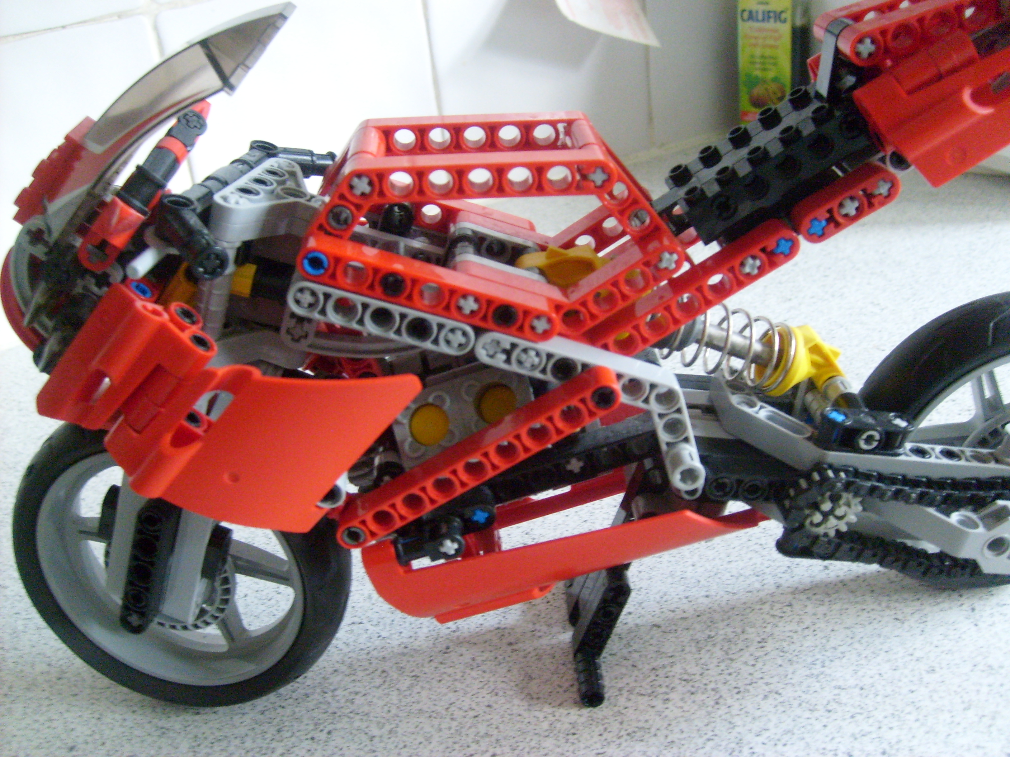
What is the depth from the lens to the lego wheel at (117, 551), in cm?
28.0
